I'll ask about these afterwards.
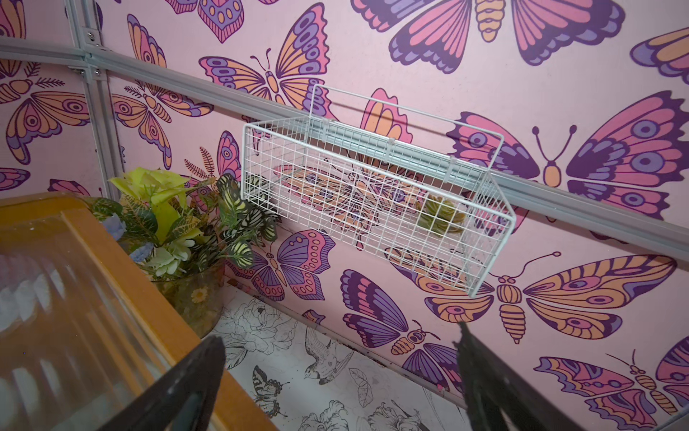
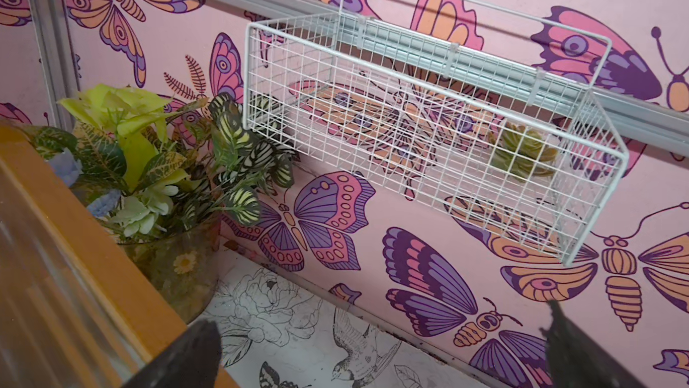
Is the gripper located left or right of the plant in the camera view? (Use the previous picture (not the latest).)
Right.
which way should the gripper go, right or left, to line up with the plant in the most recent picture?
Left.
